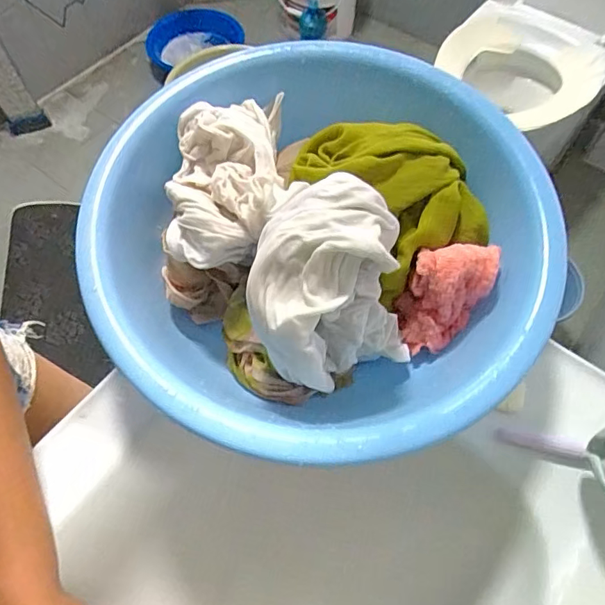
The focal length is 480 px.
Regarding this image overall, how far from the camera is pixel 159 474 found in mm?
419

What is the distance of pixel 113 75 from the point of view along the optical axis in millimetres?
1547

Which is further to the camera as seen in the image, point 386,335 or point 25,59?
point 25,59

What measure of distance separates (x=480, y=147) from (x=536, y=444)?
0.789ft

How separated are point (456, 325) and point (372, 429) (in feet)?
0.424

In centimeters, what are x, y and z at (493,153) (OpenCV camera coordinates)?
(15.5, -12.1, 39.0)

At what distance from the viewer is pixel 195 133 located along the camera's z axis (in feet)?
1.201

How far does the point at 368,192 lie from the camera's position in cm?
29.3

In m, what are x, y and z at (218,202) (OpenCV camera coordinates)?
(-0.063, -0.075, 0.358)

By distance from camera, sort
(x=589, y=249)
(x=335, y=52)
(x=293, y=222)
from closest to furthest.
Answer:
(x=293, y=222)
(x=335, y=52)
(x=589, y=249)

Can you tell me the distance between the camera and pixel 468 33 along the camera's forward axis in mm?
1117

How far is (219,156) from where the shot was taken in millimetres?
367

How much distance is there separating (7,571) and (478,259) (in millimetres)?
376

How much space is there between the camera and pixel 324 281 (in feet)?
0.962

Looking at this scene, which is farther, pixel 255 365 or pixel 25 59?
pixel 25 59

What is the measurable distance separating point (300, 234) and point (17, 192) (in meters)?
1.503

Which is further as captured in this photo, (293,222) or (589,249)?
(589,249)

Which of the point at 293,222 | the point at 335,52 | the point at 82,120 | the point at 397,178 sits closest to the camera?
the point at 293,222

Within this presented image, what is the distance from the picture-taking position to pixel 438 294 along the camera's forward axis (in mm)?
362

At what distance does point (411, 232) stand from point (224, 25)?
1402mm

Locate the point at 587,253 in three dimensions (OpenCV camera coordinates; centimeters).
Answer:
(79.6, -13.7, 134.3)

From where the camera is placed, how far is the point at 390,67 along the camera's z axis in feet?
1.321

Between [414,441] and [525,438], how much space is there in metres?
0.139
